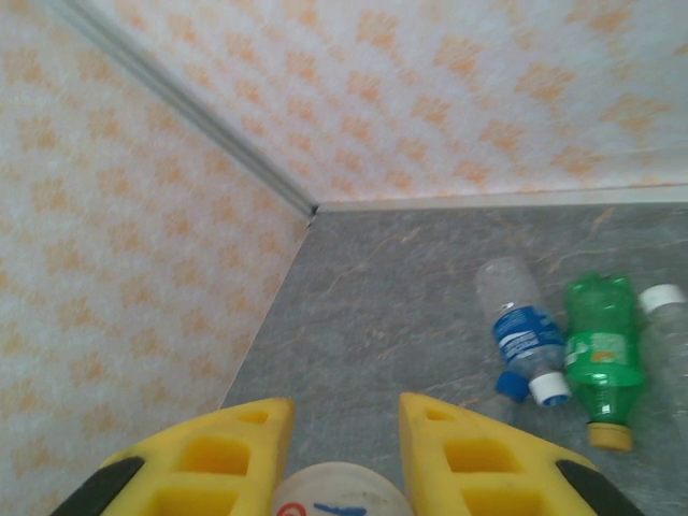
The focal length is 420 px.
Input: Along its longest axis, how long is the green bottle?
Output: Approximately 16 cm
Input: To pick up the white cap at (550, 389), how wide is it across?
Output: Approximately 3 cm
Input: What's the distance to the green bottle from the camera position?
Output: Approximately 36 cm
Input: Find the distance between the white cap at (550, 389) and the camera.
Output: Approximately 39 cm
